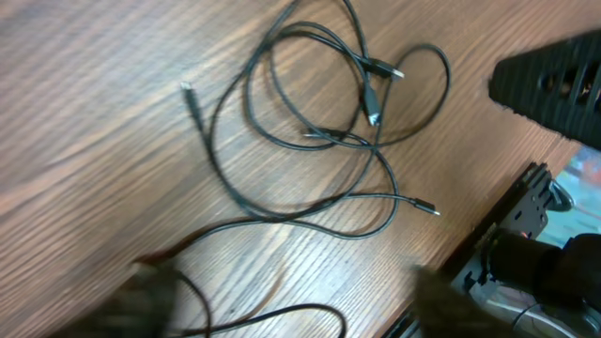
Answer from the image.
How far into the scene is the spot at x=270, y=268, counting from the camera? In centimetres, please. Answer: about 30.7 centimetres
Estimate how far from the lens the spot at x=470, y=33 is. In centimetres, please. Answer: about 37.7 centimetres
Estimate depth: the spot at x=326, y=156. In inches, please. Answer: about 12.5 inches
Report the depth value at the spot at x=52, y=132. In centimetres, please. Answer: about 23.0 centimetres
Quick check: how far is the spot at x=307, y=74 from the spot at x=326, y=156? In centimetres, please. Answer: about 8.4 centimetres
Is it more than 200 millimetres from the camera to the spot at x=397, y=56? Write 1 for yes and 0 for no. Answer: 1
